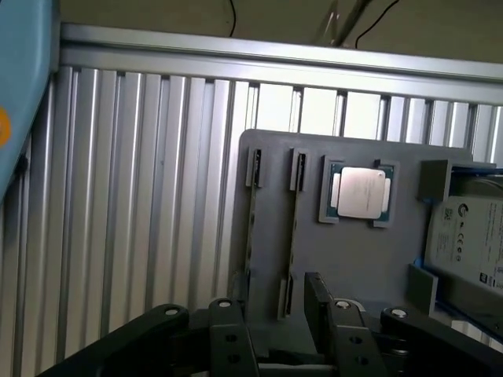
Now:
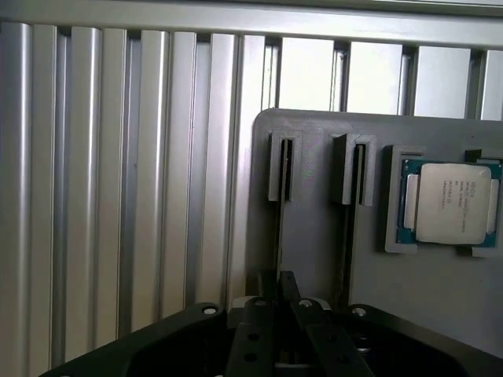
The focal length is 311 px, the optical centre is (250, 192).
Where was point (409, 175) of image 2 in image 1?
[335, 174]
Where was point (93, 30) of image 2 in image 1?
[139, 75]
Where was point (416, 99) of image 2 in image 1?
[345, 125]
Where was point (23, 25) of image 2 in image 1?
[95, 70]
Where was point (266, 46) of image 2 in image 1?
[250, 88]
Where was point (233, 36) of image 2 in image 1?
[228, 81]
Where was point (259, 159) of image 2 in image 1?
[242, 161]
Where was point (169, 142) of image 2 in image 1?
[185, 148]
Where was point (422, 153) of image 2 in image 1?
[343, 160]
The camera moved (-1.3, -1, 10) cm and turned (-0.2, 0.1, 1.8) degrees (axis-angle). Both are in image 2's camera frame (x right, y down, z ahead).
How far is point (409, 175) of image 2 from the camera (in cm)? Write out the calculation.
Same point in image 1: (335, 174)
Lens distortion: small
Corrected for the turn = (335, 174) rotated by (0.2, -0.1, -1.8) degrees = (334, 170)
Shift in x = 334 - 409 = -75 px
Pixels from centre = 334 - 250 = 84 px
Depth = (focal length · move right - pixels from centre · move ahead) / shift = (311 · (-1.3) - 84 · 10) / (-75) = (-404.3 - 840) / (-75) = -1244.3 / (-75) = 16.6 cm
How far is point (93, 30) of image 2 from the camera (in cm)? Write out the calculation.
Same point in image 1: (139, 75)
Lens distortion: small
Corrected for the turn = (139, 75) rotated by (0.2, -0.1, -1.8) degrees = (135, 77)
Shift in y = 77 - 30 = 47 px
Pixels from centre = 77 - 192 = -115 px
Depth = (focal length · move down - pixels from centre · move ahead) / shift = (311 · (-1) - (-115) · 10) / 47 = (-311 - (-1150)) / 47 = 839 / 47 = 17.9 cm
